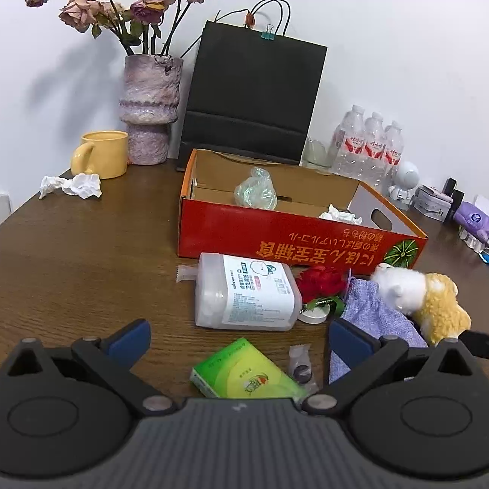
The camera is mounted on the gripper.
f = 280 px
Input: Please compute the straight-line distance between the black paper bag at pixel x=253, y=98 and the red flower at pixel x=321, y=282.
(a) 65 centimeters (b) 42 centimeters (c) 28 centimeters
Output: b
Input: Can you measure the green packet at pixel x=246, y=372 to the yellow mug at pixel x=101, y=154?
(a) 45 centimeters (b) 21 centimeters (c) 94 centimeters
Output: a
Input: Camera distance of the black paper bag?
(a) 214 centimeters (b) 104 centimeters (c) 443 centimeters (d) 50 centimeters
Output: d
